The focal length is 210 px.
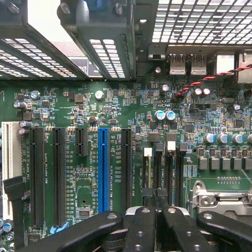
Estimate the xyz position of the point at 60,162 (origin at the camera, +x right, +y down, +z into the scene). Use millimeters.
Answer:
(-59, 33, 191)

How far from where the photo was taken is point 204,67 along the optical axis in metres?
0.172

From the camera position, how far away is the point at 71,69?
0.519 ft

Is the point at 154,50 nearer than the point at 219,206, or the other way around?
the point at 154,50

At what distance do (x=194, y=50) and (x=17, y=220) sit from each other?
21.0cm

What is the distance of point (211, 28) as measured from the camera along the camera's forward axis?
0.127 metres

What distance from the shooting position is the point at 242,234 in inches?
3.19

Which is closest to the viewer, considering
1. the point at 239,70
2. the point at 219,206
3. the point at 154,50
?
the point at 239,70

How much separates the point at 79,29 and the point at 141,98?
11.1 centimetres

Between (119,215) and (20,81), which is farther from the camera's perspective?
(20,81)

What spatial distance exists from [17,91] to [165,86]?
0.449 feet

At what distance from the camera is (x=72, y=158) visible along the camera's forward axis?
0.650 feet

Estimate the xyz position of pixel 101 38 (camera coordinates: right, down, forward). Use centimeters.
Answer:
(-1.1, -4.0, 9.6)

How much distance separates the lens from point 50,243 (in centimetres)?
7.8

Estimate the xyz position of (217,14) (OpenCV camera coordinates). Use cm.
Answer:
(5.0, -6.1, 11.0)

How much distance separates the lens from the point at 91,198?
0.198m

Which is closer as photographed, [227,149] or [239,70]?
[239,70]

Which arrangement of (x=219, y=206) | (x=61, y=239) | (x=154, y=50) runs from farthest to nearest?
1. (x=219, y=206)
2. (x=154, y=50)
3. (x=61, y=239)

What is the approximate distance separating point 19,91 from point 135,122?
0.112 meters

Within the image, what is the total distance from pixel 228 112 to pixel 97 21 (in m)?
0.152

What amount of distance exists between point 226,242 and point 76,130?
143mm

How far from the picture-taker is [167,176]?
19.1 cm

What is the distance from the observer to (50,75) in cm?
17.9
